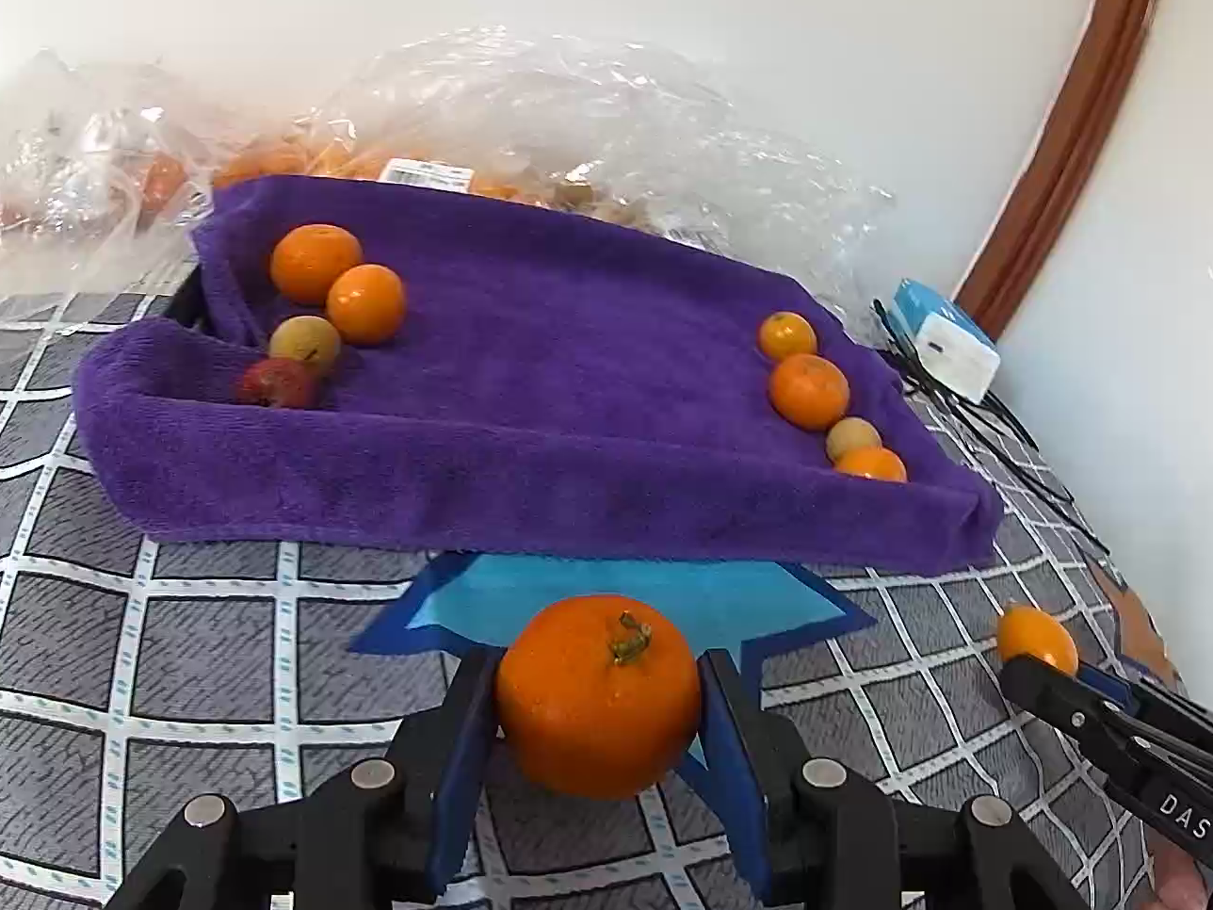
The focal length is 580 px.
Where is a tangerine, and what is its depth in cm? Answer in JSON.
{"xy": [597, 685], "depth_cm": 9.9}
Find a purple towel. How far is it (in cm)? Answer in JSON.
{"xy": [571, 382], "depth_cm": 22.9}
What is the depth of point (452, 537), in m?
0.15
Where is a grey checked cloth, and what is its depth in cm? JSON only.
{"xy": [173, 676], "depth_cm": 10.5}
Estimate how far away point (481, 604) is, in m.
0.15
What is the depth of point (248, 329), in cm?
17.0
